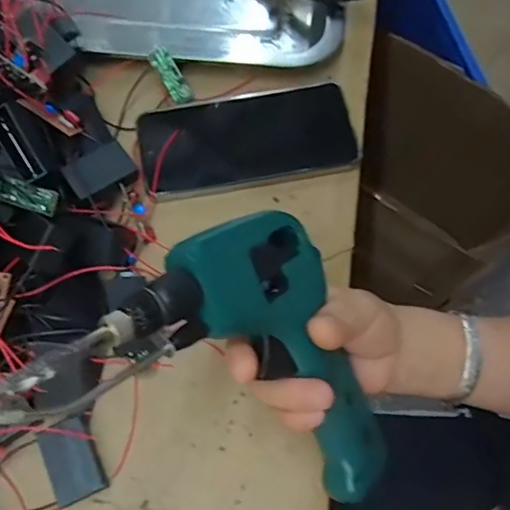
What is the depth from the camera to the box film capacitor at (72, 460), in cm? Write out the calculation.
Edges: (61, 423), (85, 499)
Real size across the line of sight ≈ 5.0 cm
Apparent size = √((85 - 61)² + (499 - 423)²) = 80 px
Focal length ≈ 510 px
Depth = focal length · real size / apparent size = 510 · 5.0 / 80 = 31.9 cm
